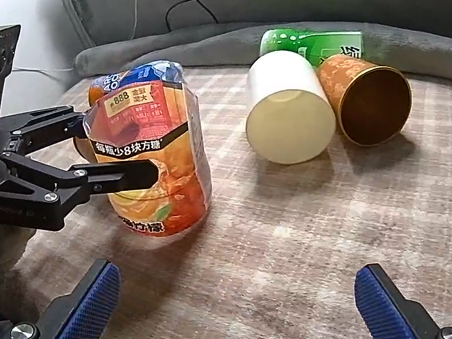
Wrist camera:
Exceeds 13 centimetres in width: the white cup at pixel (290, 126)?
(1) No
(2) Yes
(1) No
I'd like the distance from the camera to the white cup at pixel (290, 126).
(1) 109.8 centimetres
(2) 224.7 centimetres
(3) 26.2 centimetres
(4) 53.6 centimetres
(3) 26.2 centimetres
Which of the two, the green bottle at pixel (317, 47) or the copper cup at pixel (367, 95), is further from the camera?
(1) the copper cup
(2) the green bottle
(2) the green bottle
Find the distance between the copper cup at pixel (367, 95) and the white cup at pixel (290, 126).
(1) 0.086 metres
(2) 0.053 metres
(1) 0.086 metres
